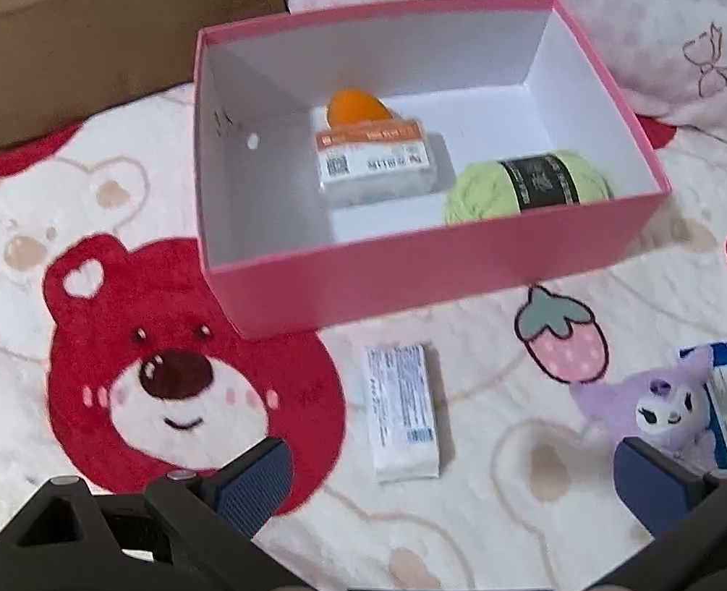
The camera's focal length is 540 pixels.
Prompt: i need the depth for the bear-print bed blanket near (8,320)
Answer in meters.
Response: 0.390 m

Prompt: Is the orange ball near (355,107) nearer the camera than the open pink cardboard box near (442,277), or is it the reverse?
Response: The open pink cardboard box

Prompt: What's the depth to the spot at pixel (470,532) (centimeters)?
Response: 31.0 cm

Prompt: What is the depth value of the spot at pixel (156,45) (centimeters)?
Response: 43.5 cm

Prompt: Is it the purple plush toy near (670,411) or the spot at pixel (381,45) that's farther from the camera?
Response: The spot at pixel (381,45)

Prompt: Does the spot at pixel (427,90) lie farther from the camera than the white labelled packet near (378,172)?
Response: Yes

